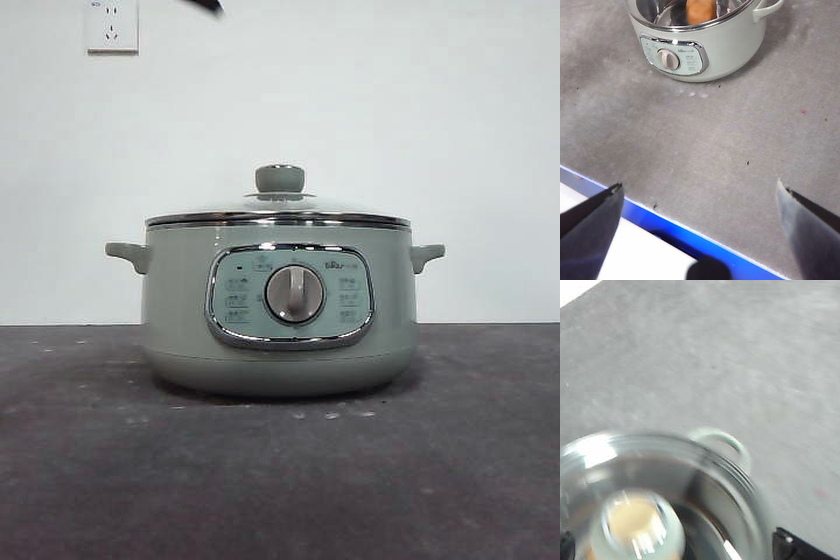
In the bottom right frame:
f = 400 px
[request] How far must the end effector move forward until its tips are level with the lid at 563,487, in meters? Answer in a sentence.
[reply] The forward distance from the fingertips along the approach axis to the lid at 563,487 is 0.216 m.
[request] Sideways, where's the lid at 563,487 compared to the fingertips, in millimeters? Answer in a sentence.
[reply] The arm's lateral step to align the jaws with the lid at 563,487 is 101 mm to the left.
